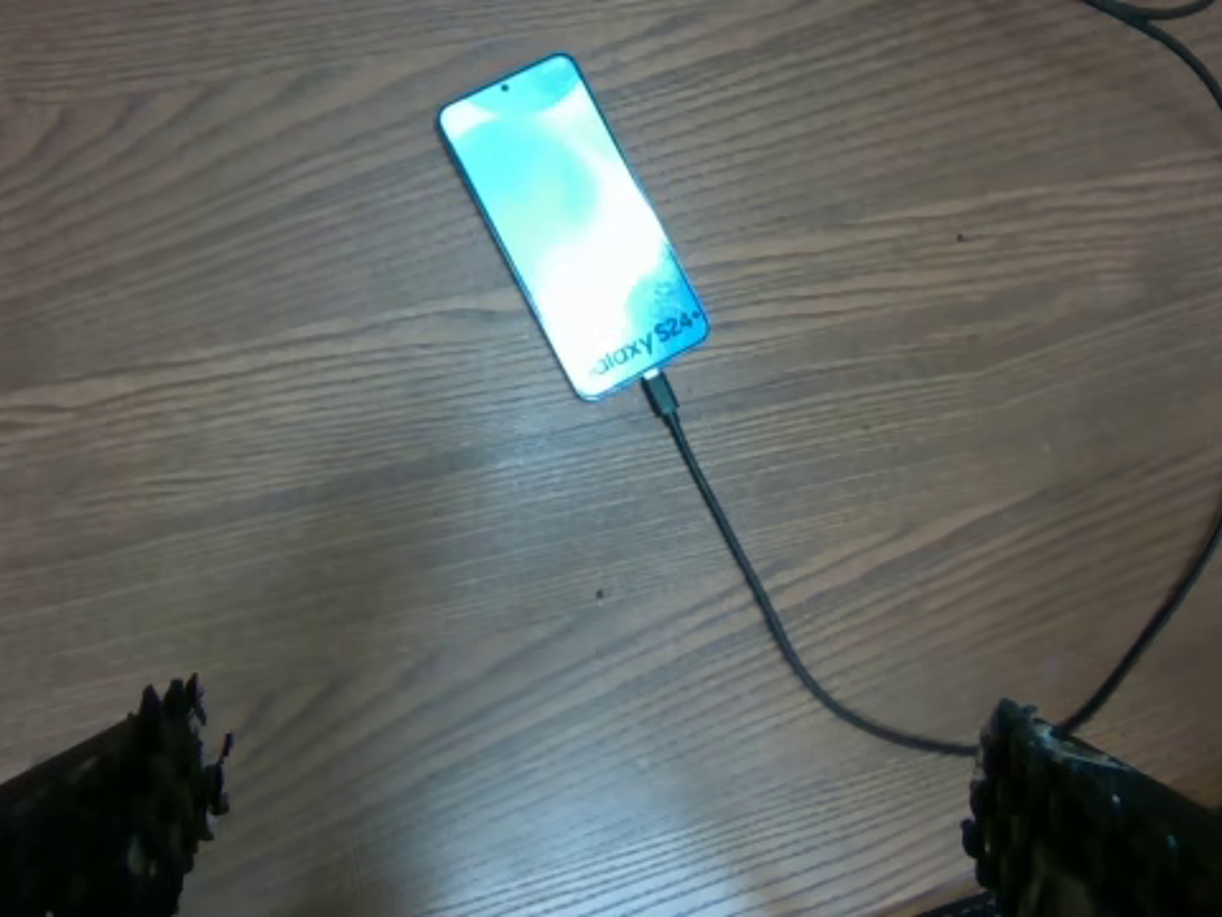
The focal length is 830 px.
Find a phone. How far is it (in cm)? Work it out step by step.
Location: (576, 227)
Edge pixels: (499, 81), (650, 370)
Apparent span = sqrt((650 - 499)^2 + (370 - 81)^2) = 326 px
True span: about 15.7 cm
Distance from the camera = focal length * true span / apparent span = 830 * 15.7 / 326 = 40.0 cm
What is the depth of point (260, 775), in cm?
38.8
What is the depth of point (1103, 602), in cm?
46.0
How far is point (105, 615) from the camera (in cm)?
37.7
